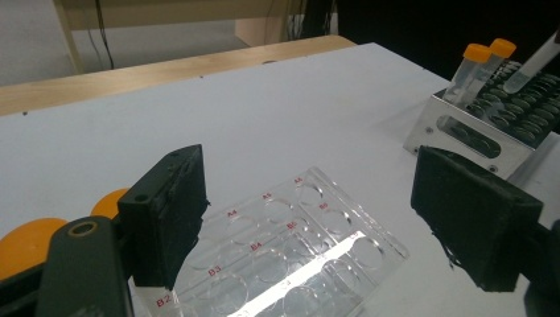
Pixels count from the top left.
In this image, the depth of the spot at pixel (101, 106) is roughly 32.3 centimeters.
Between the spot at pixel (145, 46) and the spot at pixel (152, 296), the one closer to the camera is the spot at pixel (152, 296).
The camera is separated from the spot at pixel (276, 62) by 47.2 centimeters.
